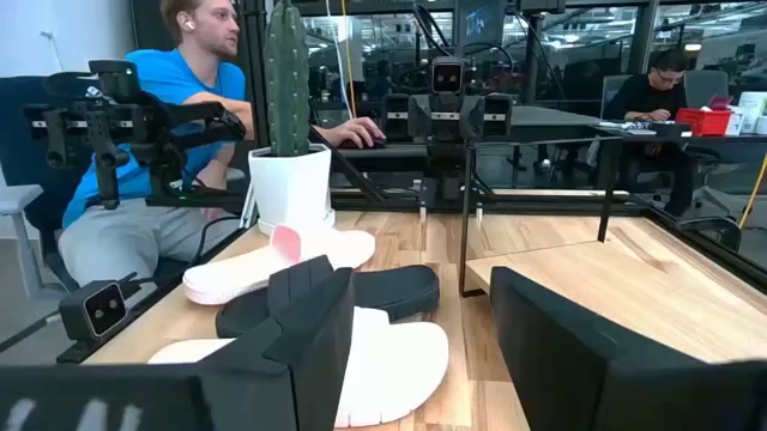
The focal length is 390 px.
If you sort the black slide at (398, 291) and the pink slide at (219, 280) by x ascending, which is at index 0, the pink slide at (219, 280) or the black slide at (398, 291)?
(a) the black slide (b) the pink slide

b

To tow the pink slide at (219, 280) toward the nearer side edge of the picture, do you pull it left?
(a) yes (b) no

a

